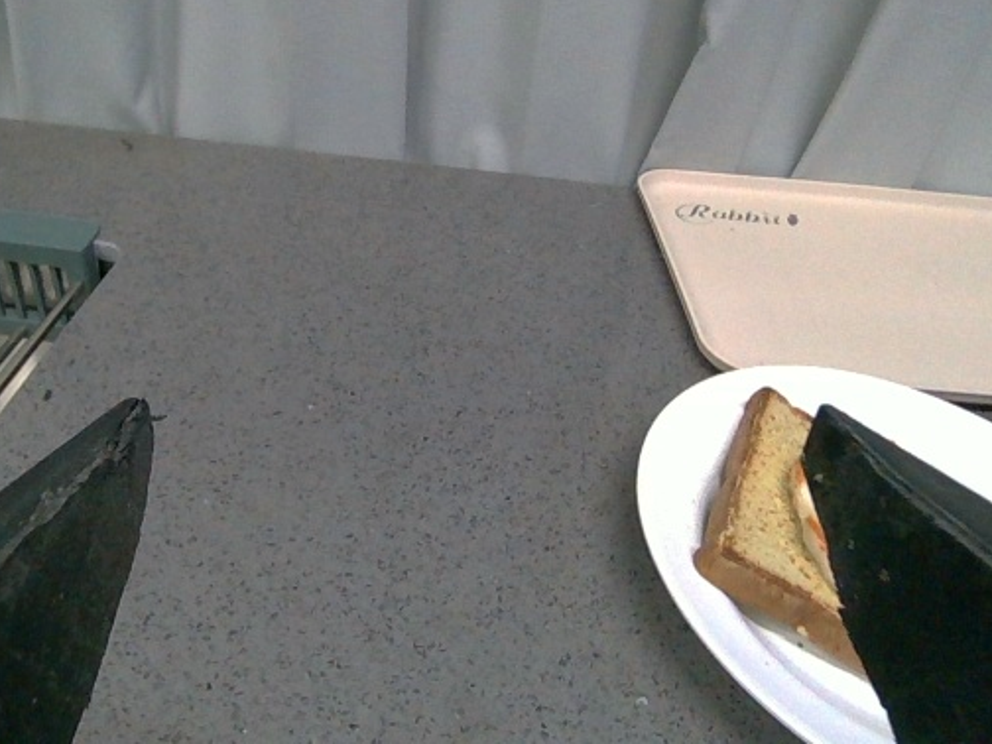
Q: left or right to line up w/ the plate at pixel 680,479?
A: right
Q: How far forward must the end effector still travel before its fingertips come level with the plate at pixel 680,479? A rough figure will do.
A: about 189 mm
